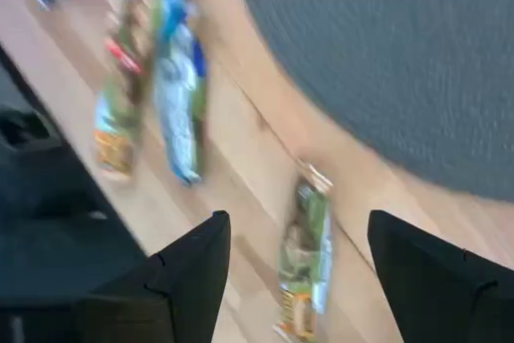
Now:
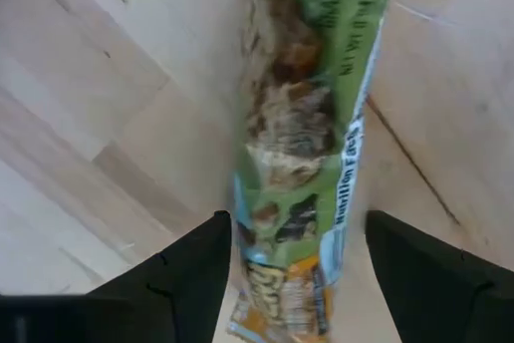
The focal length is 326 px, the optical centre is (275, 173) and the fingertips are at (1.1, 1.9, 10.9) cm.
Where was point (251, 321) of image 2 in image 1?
[285, 327]
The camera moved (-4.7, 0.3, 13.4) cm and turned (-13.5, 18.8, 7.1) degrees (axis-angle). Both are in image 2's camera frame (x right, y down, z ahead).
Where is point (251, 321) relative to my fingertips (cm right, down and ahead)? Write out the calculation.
Match in image 1: (285, 327)
Lens distortion: small
Corrected for the turn = (285, 327) rotated by (13.5, -18.8, -7.1) degrees = (192, 249)
Parallax in y = 249 - 321 = -72 px
Pixels from centre = 249 - 173 = 76 px
Depth = (focal length · move down - pixels from centre · move ahead) / parallax = (326 · 0.3 - 76 · 13.4) / (-72) = (97.8 - 1018.4) / (-72) = -920.6 / (-72) = 12.8 cm
Right of the camera = (x - centre x) · depth / focal length = (251 - 275) · 12.8 / 326 = -0.9 cm
Down from the camera = (y - centre y) · depth / focal length = (321 - 173) · 12.8 / 326 = 5.8 cm
Offset = (right, down, depth) - fingertips = (-0.9, 5.8, 12.8) - (1.1, 1.9, 10.9) = (-2.0, 3.9, 1.9) cm
Between the fingers? no
